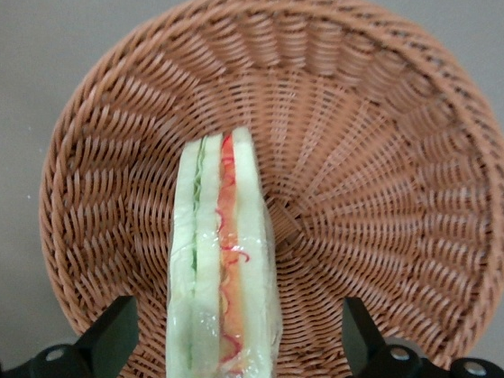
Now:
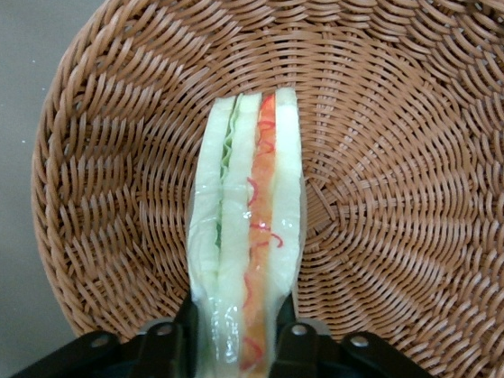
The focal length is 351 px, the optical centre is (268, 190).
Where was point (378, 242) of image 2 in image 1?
[341, 244]
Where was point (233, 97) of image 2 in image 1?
[199, 140]
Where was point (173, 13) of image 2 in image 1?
[139, 80]
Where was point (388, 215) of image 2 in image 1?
[345, 220]
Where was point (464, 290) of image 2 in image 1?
[423, 277]
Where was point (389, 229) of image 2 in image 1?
[349, 232]
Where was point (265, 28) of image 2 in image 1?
[219, 78]
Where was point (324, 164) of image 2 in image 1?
[284, 185]
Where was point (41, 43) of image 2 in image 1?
[34, 113]
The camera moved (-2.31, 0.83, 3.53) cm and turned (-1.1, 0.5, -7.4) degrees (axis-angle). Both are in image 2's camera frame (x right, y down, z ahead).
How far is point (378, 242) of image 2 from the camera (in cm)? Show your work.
In image 1: (341, 244)
Lens distortion: small
Without the rotation = (341, 244) rotated by (1.1, -0.5, 7.4) degrees = (331, 246)
Parallax in x = 331 − 378 = -47 px
Pixels from centre = 331 − 268 = 63 px
Depth = (focal length × move right − pixels from centre × move ahead) ÷ parallax = (351 × (-2.31) − 63 × 3.53) ÷ (-47) = (-810.81 − 222.39) ÷ (-47) = -1033.2 ÷ (-47) = 22.0 cm
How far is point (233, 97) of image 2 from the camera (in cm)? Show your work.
In image 1: (199, 140)
Lens distortion: small
Without the rotation = (199, 140) rotated by (1.1, -0.5, 7.4) degrees = (203, 124)
Parallax in x = 203 − 233 = -30 px
Pixels from centre = 203 − 268 = -65 px
Depth = (focal length × move right − pixels from centre × move ahead) ÷ parallax = (351 × (-2.31) − (-65) × 3.53) ÷ (-30) = (-810.81 − (-229.45)) ÷ (-30) = -581.36 ÷ (-30) = 19.4 cm
